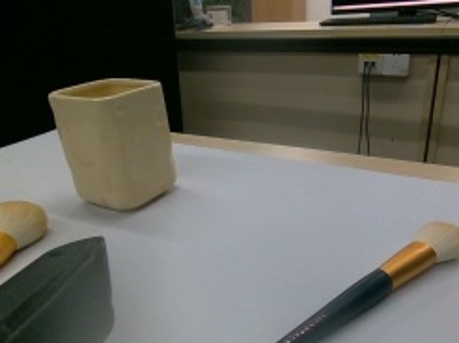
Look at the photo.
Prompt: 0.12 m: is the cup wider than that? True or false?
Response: false

